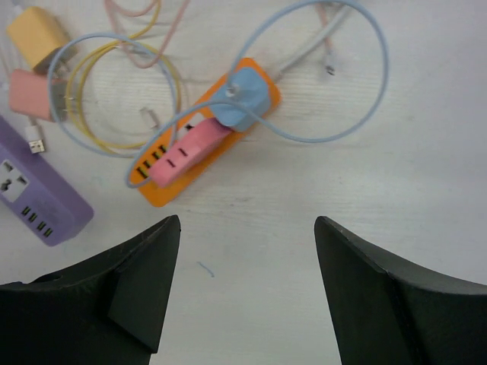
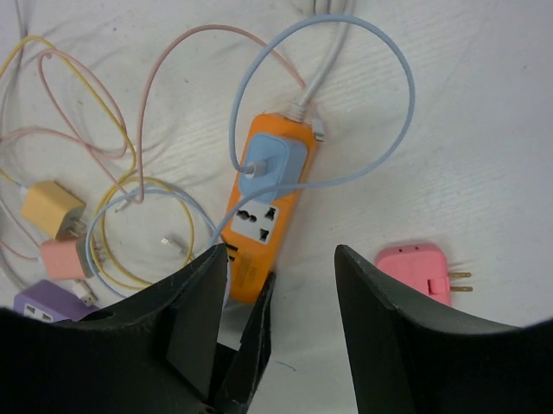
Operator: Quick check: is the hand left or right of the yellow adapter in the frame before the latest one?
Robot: Right
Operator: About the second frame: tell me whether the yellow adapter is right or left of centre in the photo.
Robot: Left
